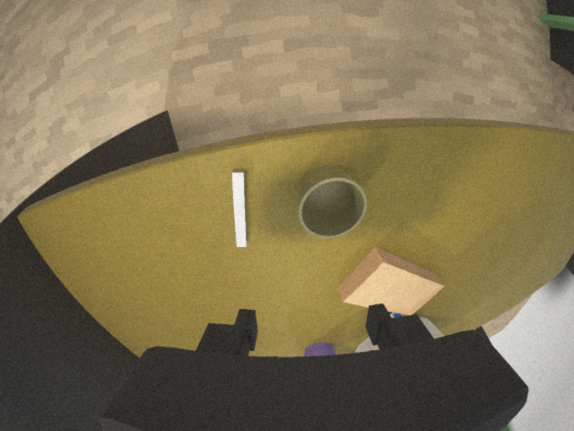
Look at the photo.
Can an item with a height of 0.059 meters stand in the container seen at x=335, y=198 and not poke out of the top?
No
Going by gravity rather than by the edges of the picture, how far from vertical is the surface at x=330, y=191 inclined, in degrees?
90
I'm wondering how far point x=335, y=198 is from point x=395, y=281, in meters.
0.140
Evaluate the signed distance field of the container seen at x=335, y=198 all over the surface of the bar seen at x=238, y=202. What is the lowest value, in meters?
0.046
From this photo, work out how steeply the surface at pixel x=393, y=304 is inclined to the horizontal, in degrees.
0
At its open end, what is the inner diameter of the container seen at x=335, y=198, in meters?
0.054
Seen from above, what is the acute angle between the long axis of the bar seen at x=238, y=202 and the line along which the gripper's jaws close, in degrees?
84
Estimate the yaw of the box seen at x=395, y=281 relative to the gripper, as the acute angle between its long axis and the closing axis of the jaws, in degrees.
31
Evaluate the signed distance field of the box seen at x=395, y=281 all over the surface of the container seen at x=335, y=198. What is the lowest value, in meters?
0.072
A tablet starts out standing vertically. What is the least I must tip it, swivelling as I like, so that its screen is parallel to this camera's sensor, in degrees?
56
